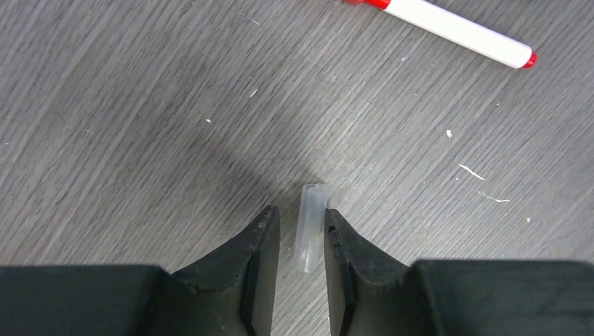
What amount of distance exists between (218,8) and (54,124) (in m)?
0.078

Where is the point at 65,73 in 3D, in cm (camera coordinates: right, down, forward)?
(-8.6, -3.5, 12.4)

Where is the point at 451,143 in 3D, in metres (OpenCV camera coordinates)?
(0.073, -0.012, 0.152)

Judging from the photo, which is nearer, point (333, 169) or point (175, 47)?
point (175, 47)

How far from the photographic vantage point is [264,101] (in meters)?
0.136

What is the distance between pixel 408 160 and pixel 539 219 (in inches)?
3.49

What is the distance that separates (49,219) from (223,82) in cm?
9.4

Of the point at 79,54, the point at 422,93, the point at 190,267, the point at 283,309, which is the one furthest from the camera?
the point at 283,309

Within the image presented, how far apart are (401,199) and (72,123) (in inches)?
5.72

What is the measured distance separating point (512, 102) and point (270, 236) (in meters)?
0.128

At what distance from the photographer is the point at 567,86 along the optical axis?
0.494 ft

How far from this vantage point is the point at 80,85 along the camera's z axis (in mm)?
125

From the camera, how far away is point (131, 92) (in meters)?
0.128

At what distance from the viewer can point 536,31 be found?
14.1 cm

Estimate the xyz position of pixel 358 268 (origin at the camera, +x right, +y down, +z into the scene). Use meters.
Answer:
(0.014, 0.023, 0.074)

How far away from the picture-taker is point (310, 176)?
0.148 m

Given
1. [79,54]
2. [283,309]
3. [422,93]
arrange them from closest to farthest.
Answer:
[79,54], [422,93], [283,309]

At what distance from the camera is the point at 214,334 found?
5.6 centimetres

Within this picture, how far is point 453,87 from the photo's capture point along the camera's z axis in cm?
14.4

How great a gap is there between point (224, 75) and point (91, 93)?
51mm

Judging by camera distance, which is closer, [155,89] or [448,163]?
[155,89]

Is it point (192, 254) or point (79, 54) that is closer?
point (79, 54)

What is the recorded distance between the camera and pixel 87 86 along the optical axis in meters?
0.126
